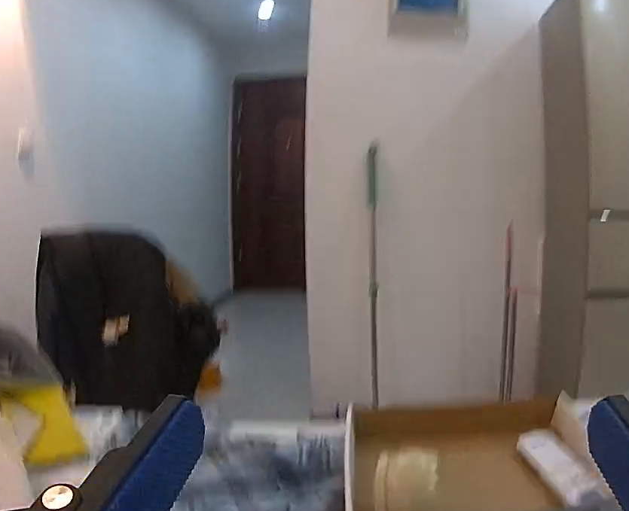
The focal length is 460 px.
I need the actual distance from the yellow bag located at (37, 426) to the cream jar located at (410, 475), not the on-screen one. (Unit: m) 0.41m.
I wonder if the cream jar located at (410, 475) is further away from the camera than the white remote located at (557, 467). No.
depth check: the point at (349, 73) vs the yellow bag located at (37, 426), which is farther The point at (349, 73).
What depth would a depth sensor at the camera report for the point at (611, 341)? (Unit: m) 1.22m.
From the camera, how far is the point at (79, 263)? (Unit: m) 1.39m.
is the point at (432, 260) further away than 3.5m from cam No.
